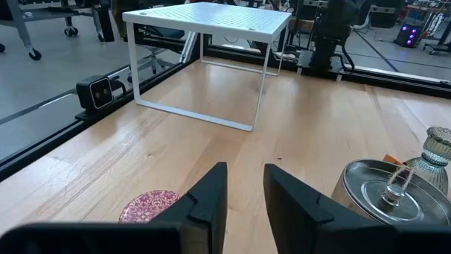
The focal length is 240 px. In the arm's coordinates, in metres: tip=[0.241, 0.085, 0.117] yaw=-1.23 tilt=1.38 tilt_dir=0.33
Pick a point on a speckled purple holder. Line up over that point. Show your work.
Speckled purple holder: pixel (152, 202)
Where the gripper would land: below the image
Error right in the image ≈ -0.066 m
Error up in the image ≈ 0.064 m
Image right, in the arm's axes = (cos(yaw), sin(yaw)) = (cos(-1.23), sin(-1.23)) = (0.334, -0.942)
Image up, in the arm's axes = (-sin(yaw), cos(yaw)) = (0.942, 0.334)
Move = error right × image right + error up × image up = -0.066 × (0.334, -0.942) + 0.064 × (0.942, 0.334) = (0.038, 0.084) m
New position = tip + move = (0.241, 0.085) + (0.038, 0.084) = (0.279, 0.169) m
Distance to move = √(0.038² + 0.084²) = 0.092 m
Lined up before moving (within 0.02 m)? 0.092 ≥ 0.02, so no
